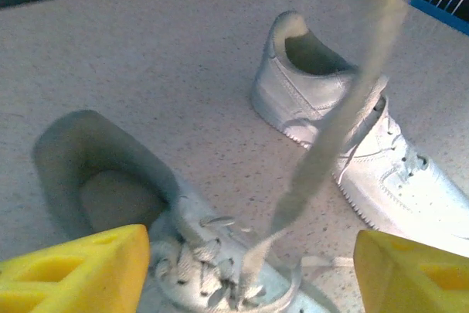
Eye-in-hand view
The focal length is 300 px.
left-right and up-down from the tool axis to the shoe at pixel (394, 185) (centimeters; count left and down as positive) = (-12.3, 8.3)
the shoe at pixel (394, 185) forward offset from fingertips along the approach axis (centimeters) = 14.4
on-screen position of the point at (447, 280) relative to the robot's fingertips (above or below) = below
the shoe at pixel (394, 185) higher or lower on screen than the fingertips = higher
